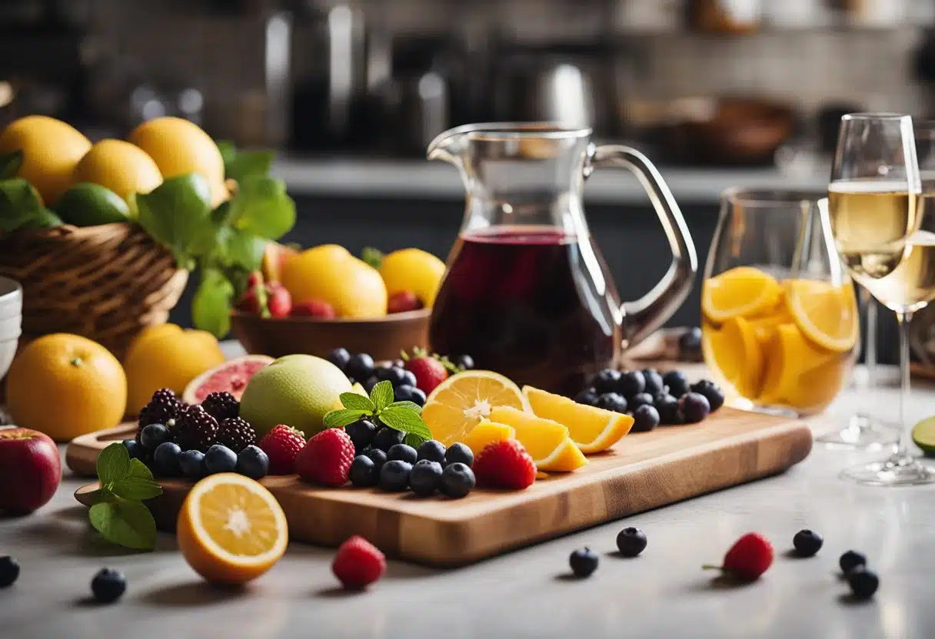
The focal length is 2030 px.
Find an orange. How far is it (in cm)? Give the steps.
Position in the image: (65, 387)
Edge pixels: (7, 383), (125, 391)
Apparent size = sqrt((125 - 7)^2 + (391 - 383)^2) = 118 px
True size: about 8.3 cm
Distance from the camera = focal length * true size / apparent size = 2030 * 8.3 / 118 = 142.8 cm
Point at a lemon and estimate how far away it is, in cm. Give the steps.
Position in the image: (119, 168)
Edge pixels: (78, 163), (161, 177)
Apparent size = sqrt((161 - 78)^2 + (177 - 163)^2) = 84 px
True size: about 6.4 cm
Distance from the camera = focal length * true size / apparent size = 2030 * 6.4 / 84 = 154.7 cm
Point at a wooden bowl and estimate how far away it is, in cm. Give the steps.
Position in the image: (332, 335)
Edge pixels: (234, 335), (427, 335)
Apparent size = 427 - 234 = 193 px
True size: about 14.9 cm
Distance from the camera = focal length * true size / apparent size = 2030 * 14.9 / 193 = 156.7 cm
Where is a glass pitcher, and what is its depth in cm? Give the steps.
Position in the image: (544, 258)
Edge pixels: (514, 124), (574, 392)
Apparent size = sqrt((574 - 514)^2 + (392 - 124)^2) = 275 px
True size: about 19.9 cm
Distance from the camera = focal length * true size / apparent size = 2030 * 19.9 / 275 = 146.9 cm
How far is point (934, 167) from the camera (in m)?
1.555
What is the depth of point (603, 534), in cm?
124.1
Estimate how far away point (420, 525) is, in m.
1.181
